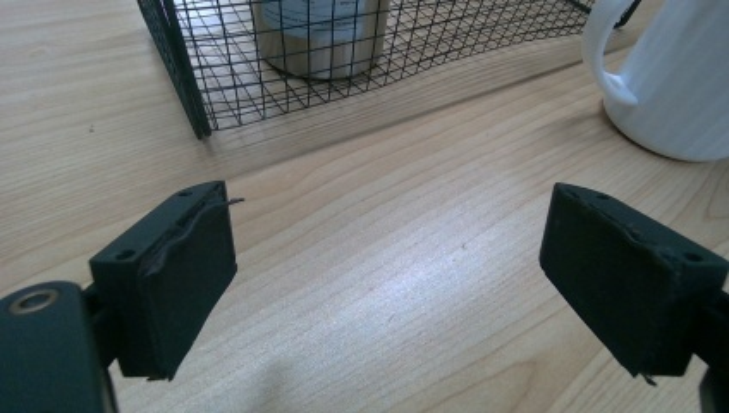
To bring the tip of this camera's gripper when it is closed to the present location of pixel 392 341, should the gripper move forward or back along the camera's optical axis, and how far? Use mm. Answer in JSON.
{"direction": "forward", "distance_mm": 33}

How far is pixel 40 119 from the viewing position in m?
0.201

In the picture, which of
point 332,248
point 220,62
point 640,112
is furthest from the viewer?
point 220,62

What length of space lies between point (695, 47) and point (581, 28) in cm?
16.3

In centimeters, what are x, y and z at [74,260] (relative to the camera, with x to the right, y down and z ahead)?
(-12.0, 2.2, 15.4)

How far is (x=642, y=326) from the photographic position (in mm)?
69

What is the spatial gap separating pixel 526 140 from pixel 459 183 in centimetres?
6.1

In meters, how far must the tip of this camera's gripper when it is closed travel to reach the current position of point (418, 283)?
0.060

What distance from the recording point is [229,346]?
5.44 inches

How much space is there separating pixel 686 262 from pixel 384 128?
0.173 m

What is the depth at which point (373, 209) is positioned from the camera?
18.4 centimetres

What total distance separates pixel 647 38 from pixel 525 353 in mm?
193

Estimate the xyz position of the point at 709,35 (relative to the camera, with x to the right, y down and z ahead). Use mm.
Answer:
(166, -82, 179)

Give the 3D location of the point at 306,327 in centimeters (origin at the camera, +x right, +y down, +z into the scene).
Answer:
(-2.2, 4.7, 14.5)

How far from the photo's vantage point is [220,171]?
19.0cm

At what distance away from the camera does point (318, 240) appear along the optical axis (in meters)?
0.170

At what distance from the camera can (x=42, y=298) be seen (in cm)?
6.2

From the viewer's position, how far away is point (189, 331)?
77mm

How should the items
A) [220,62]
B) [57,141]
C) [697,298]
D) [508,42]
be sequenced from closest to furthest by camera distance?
[697,298] < [57,141] < [220,62] < [508,42]

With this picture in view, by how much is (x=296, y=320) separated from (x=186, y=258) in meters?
0.079

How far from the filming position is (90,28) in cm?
25.9

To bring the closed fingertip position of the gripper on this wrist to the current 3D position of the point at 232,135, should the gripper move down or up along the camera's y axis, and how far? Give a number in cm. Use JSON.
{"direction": "up", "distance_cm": 4.2}

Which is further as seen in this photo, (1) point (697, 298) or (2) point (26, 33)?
(2) point (26, 33)

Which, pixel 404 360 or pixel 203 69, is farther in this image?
pixel 203 69

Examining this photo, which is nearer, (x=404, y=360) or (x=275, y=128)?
(x=404, y=360)

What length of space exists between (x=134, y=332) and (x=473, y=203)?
0.525 ft

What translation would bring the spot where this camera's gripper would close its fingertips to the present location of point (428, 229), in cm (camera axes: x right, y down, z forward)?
(2.1, 0.9, 6.7)
